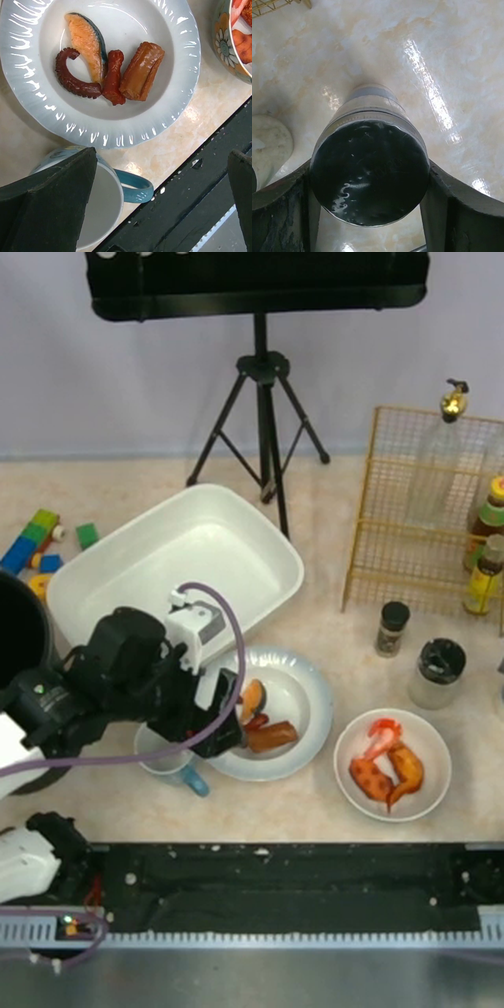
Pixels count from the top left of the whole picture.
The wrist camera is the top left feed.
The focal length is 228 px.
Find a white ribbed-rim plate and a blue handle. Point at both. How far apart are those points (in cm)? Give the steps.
White ribbed-rim plate: pixel (90, 128), depth ≈ 24.6 cm
Blue handle: pixel (135, 186), depth ≈ 24.0 cm
Difference across the image ≈ 7.8 cm
Depth difference = 24.6 - 24.0 = 0.6 cm
Straight-line distance = √(difference across the image² + depth difference²) = √(7.8² + 0.6²) = 7.8 cm
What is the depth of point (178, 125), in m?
0.324
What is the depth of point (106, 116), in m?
0.258
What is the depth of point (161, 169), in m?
0.323
